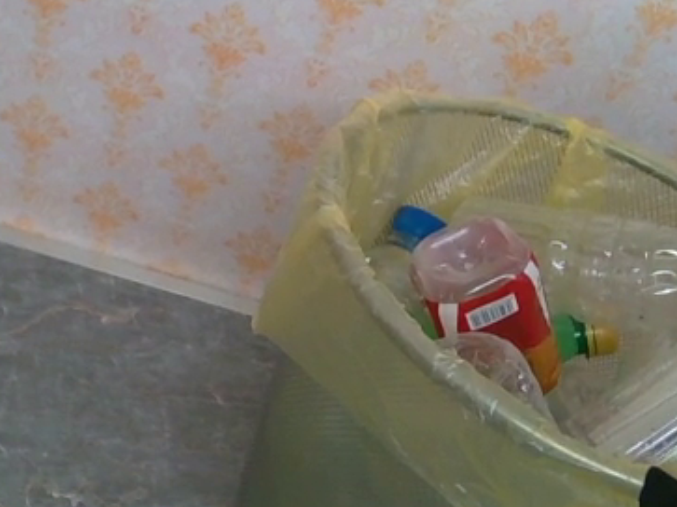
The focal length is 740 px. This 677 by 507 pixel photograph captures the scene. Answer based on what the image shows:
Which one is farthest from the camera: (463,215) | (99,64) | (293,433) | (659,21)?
(99,64)

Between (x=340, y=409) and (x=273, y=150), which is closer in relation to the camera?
(x=340, y=409)

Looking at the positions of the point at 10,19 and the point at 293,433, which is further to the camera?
the point at 10,19

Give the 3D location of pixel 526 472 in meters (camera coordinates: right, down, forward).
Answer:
(0.061, 0.072, 0.250)

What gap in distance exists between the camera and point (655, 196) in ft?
1.461

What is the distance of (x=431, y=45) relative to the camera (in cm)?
54.6

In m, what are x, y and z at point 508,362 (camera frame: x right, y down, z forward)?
(0.069, 0.045, 0.310)

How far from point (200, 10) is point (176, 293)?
24.7 centimetres

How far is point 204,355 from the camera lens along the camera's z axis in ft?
1.962

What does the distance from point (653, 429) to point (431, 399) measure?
0.408 feet

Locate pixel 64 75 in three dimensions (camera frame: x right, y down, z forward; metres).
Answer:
(-0.222, -0.144, 0.571)

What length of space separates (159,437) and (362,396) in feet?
0.929

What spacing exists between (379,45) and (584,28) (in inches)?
5.69

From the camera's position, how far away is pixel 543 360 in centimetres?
39.3

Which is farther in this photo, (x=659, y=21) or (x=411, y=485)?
(x=659, y=21)

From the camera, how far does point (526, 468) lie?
24.9 cm

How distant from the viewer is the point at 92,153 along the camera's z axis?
0.613 meters

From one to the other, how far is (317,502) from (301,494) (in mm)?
16

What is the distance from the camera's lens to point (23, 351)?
21.29 inches

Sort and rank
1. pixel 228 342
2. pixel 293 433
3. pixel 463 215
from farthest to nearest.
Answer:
pixel 228 342
pixel 463 215
pixel 293 433

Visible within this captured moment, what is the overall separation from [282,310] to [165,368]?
27.6 centimetres

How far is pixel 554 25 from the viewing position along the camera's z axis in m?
0.533

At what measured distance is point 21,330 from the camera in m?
0.554
